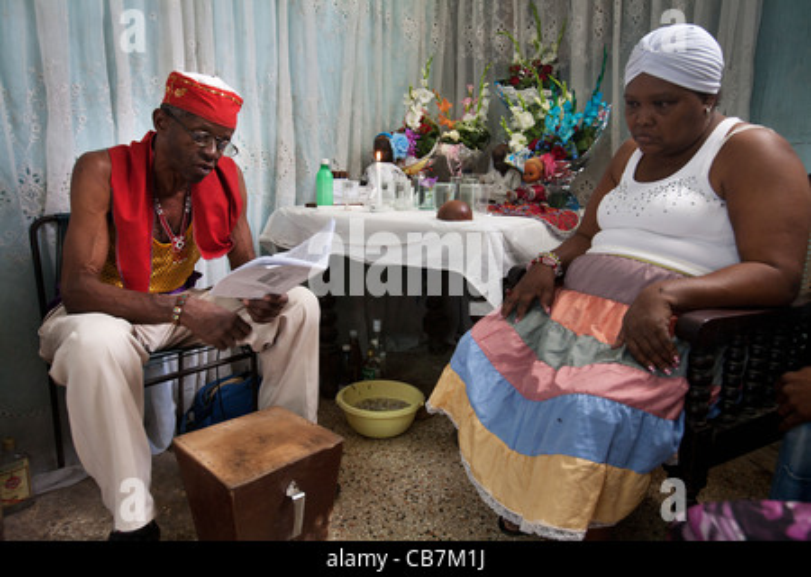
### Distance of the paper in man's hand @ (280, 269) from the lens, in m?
1.381 meters

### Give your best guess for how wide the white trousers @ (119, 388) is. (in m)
0.454 meters

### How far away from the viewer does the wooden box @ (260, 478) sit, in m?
1.226 meters

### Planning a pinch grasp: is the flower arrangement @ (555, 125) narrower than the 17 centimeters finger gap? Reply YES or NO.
NO

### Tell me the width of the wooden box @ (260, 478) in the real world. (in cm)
33.8 centimeters

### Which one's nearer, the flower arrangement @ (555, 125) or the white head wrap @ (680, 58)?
the white head wrap

